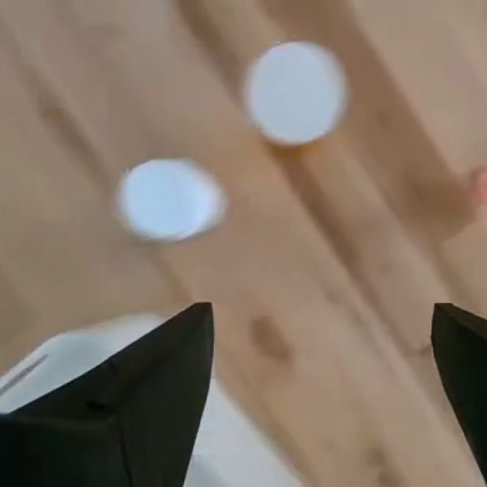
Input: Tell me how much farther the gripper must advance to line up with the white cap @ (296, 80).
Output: roughly 12 centimetres
